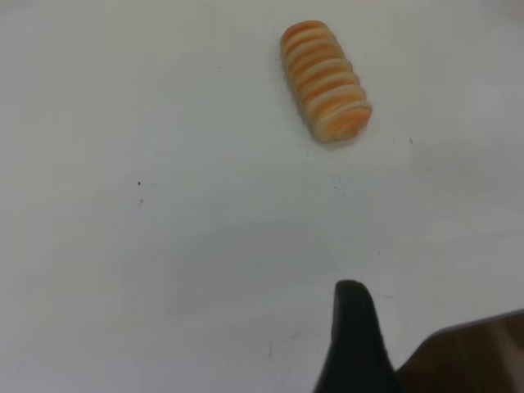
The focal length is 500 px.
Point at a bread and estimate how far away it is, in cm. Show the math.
Pixel: (324, 79)
Edge pixels: (294, 96), (352, 67)
Size in the image = sqrt((352 - 294)**2 + (96 - 67)**2) = 65 px
True size ~ 6.5 cm
Distance = focal length * true size / size in the image = 500 * 6.5 / 65 = 50.0 cm
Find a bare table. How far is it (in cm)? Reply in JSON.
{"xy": [164, 246], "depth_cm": 46.4}
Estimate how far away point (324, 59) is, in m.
0.505
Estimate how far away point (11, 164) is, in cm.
51.6
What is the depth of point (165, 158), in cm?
50.8
